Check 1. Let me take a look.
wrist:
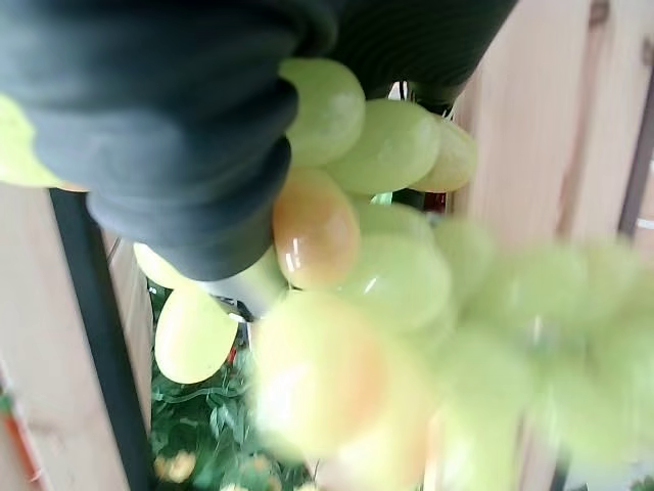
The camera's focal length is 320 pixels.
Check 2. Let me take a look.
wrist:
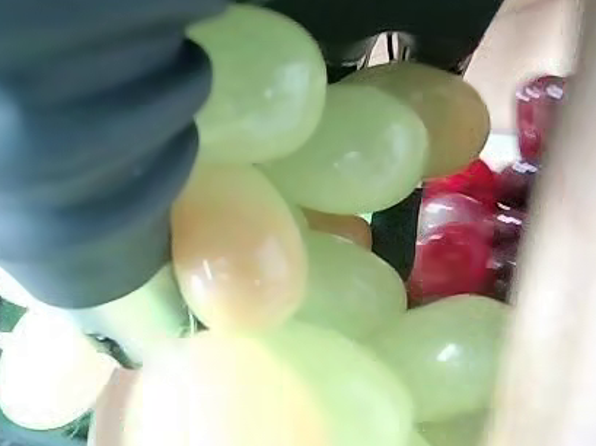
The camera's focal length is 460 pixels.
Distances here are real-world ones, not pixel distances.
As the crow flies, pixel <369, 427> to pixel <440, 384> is 1.5 centimetres.
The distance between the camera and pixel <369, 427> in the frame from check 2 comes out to 6.8 centimetres.
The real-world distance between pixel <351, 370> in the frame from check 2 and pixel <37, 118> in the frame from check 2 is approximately 5.4 centimetres.
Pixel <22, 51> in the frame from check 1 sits 3.8 centimetres from the camera.
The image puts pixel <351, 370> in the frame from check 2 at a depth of 7.1 centimetres.
